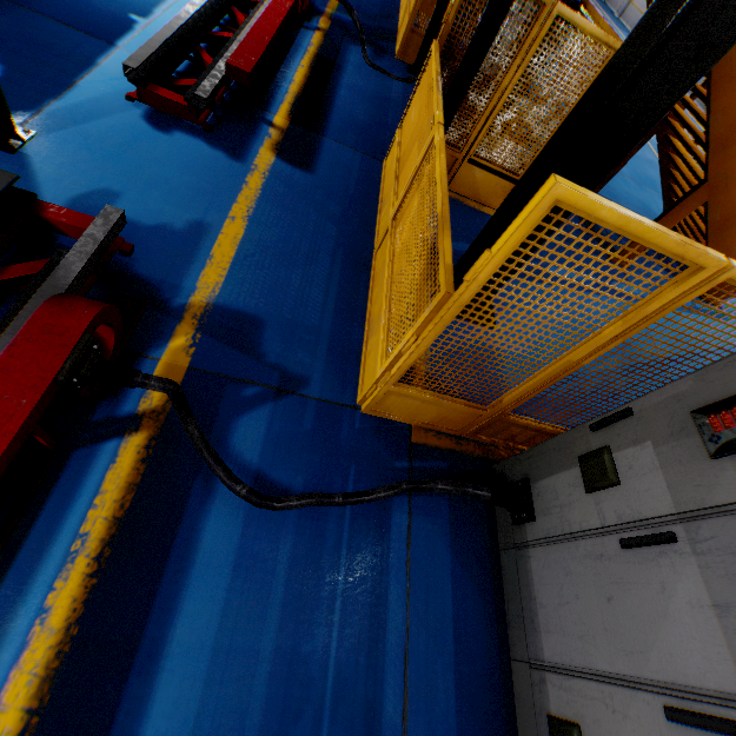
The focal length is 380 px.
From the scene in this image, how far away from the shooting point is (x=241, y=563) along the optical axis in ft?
7.87

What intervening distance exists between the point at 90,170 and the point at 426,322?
11.6 ft

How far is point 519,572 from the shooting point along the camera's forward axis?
2762mm

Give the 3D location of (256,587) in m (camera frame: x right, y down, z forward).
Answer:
(-0.70, 1.36, 2.36)

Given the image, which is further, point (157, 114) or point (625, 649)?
point (157, 114)

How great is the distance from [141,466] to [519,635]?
9.26ft

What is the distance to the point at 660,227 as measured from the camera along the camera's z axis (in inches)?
63.2

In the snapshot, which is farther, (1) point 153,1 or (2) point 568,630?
(1) point 153,1

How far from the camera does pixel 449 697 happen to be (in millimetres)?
2434

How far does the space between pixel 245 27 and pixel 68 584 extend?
6.85 meters

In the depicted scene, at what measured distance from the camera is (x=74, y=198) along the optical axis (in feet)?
10.8

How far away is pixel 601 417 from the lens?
245 cm

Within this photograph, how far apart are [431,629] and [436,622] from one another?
0.19 feet

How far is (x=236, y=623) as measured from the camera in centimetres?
224

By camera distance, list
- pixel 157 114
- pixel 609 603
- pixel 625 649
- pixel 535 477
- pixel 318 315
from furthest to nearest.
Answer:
pixel 157 114, pixel 318 315, pixel 535 477, pixel 609 603, pixel 625 649

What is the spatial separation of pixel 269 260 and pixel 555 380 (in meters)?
2.79

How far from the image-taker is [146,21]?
5062 millimetres

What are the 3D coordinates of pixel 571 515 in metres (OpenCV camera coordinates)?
(1.34, 0.97, 2.47)

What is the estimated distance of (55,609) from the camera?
6.58 feet

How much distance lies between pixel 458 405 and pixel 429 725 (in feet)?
6.69

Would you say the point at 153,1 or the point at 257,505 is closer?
the point at 257,505

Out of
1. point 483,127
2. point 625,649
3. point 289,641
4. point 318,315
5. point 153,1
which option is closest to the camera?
point 625,649

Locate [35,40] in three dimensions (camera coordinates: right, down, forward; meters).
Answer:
(-3.62, -3.57, 4.11)
